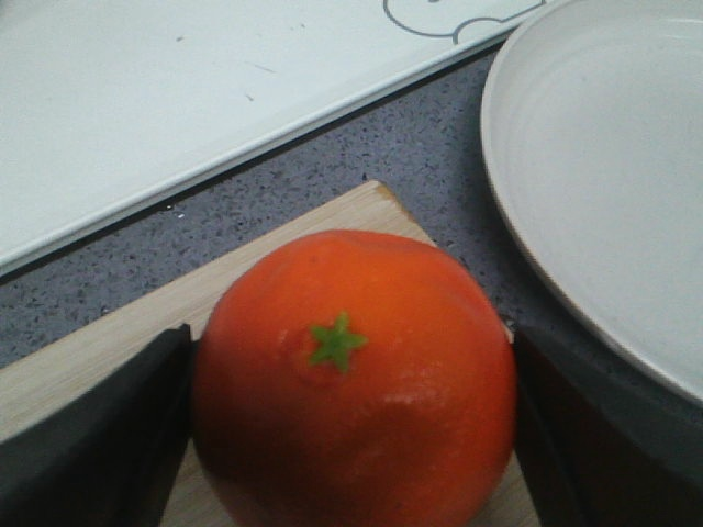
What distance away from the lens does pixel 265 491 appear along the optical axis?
3.47 inches

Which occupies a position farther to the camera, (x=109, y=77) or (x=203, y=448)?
(x=109, y=77)

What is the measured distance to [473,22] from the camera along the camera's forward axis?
0.25m

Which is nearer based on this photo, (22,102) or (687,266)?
(687,266)

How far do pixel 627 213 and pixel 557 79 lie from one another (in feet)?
0.21

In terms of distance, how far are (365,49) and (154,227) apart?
120 millimetres

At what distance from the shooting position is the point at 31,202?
18.9 centimetres

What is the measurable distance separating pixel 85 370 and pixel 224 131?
0.336 ft

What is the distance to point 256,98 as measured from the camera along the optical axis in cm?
22.1

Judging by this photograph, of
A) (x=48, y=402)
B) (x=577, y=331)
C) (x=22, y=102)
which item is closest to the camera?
(x=48, y=402)

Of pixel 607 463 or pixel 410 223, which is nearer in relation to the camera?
pixel 607 463

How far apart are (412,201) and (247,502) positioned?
129mm

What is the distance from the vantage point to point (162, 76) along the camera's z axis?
225mm

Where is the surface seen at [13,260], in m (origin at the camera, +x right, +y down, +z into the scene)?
(-0.107, 0.007, 0.171)

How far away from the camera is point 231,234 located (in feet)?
0.62

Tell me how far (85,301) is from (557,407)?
0.14m

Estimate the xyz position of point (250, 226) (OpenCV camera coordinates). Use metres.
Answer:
(-0.036, -0.004, 0.190)

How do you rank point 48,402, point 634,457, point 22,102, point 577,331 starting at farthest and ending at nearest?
point 22,102, point 577,331, point 48,402, point 634,457

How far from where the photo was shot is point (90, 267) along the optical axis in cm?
18.0

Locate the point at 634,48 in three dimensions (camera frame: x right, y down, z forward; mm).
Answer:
(121, -82, 234)

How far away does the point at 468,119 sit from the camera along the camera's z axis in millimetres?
223

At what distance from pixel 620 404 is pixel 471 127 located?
15.8cm

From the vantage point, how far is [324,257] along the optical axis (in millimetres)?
104
